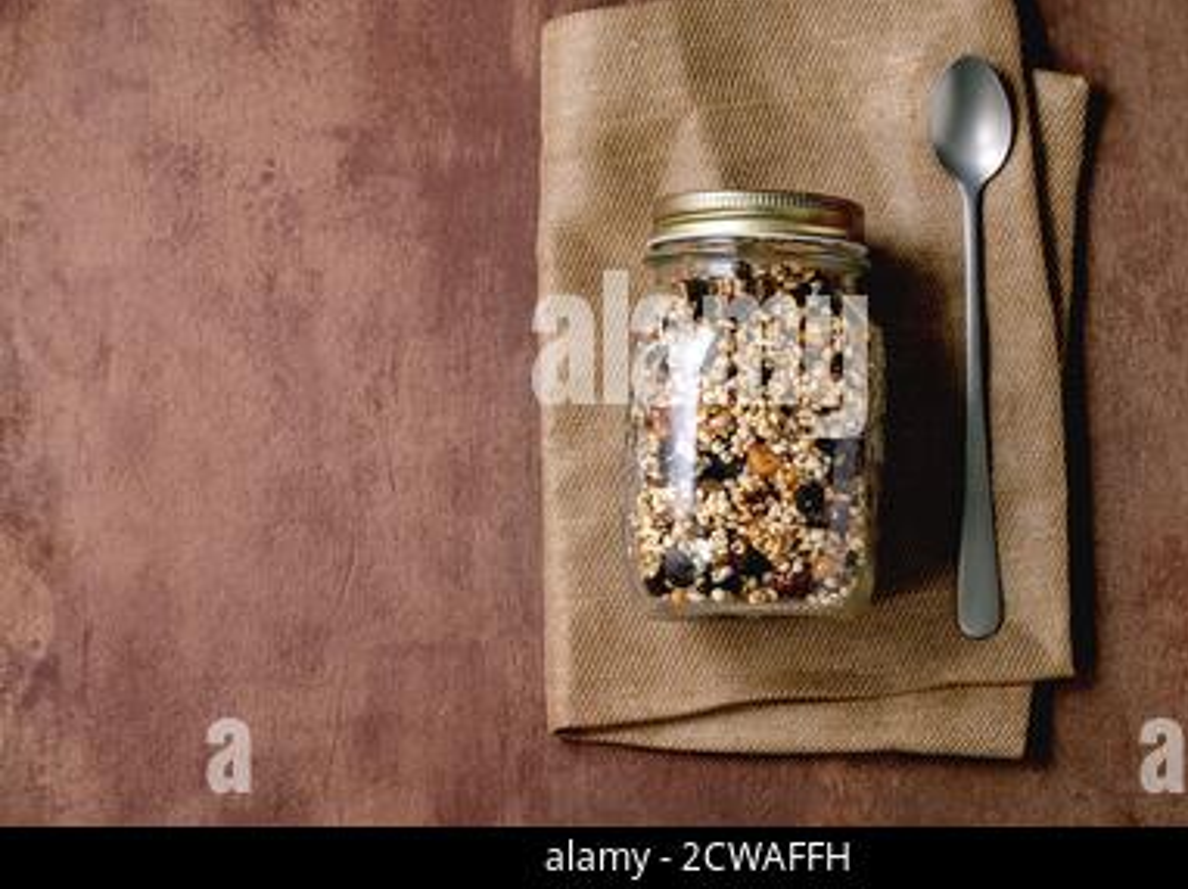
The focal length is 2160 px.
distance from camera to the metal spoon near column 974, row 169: 29 in.
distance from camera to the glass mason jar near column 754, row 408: 27 in.
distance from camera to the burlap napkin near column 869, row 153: 30 in.
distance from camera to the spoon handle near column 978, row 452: 29 in.
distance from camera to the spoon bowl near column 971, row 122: 29 in.
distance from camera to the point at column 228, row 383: 30 in.
